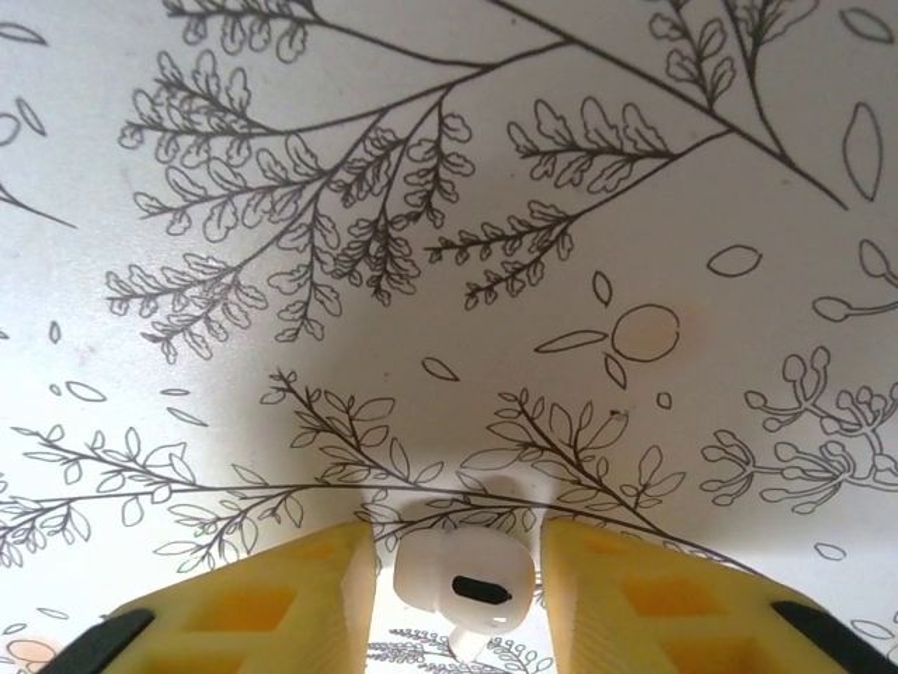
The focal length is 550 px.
**Question:** gripper aperture needed for the earbud? Report lengths in centimetres. No need to be exact.
**Answer:** About 2 cm, judging by the image.

**Question:** I'd like to know which is nearer the camera: the earbud or the bench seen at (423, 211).
**Answer:** The bench is nearer the lens.

